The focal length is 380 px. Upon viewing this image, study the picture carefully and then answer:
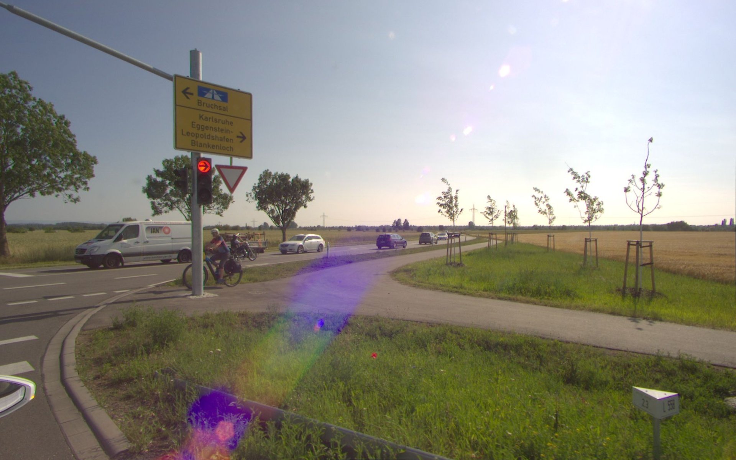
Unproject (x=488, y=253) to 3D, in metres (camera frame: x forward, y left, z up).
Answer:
(30.20, -9.59, -1.24)

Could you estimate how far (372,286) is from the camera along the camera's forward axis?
1291 centimetres

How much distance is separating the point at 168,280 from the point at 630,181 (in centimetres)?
1603

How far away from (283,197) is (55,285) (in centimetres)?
3695

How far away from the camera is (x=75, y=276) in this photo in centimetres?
1392

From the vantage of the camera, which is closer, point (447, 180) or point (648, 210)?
point (648, 210)

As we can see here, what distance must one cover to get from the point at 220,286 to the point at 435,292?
6660 mm

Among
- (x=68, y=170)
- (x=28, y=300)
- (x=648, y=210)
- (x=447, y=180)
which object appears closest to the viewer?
(x=28, y=300)

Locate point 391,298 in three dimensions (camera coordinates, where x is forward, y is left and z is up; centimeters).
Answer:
(1045, -65, -165)

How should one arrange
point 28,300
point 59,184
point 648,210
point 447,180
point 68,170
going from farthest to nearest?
point 68,170 → point 59,184 → point 447,180 → point 648,210 → point 28,300

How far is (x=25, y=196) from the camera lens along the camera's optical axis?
2837cm

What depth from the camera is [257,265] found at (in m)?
18.5

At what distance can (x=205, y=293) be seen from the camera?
1006cm

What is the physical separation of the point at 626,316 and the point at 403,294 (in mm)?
5549

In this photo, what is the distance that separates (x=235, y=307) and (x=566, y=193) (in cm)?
2121

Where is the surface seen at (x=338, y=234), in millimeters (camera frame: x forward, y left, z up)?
(73121, 5873, 434)

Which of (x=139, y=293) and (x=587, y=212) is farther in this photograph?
(x=587, y=212)

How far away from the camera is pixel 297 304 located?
9.24 metres

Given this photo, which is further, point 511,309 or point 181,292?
point 181,292

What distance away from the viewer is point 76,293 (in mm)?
9760

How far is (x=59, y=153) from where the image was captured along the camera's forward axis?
2641 centimetres

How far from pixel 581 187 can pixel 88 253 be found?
1026 inches

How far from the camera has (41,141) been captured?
29.0 metres
